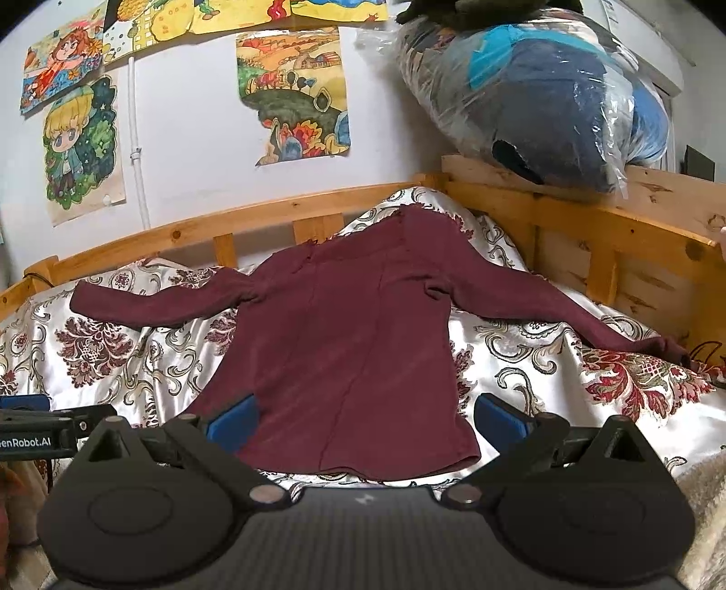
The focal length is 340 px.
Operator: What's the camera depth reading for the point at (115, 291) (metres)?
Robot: Close to 0.560 m.
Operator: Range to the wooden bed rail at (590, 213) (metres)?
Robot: About 0.398 m from the camera.
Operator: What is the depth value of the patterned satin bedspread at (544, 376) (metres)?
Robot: 0.311 m.
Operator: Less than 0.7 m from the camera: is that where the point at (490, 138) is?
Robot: Yes.
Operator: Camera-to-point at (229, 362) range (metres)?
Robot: Somewhere near 0.471 m.
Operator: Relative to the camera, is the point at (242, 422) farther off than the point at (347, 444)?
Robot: No.
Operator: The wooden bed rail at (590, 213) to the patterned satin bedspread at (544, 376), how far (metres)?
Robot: I get 0.269 m.
